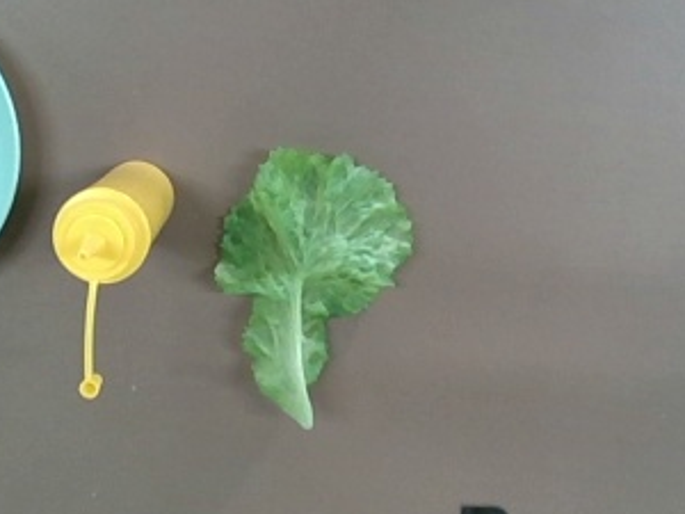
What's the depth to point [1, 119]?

20.9in or so.

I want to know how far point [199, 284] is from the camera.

About 22.8in.

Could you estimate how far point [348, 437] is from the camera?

I'd say 24.0in.

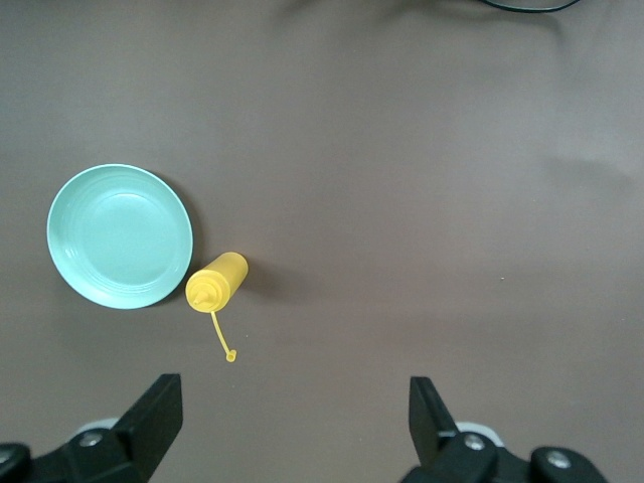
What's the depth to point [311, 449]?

23.7in or so.

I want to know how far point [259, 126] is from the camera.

About 20.9in.

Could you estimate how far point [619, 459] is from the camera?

I'd say 23.7in.

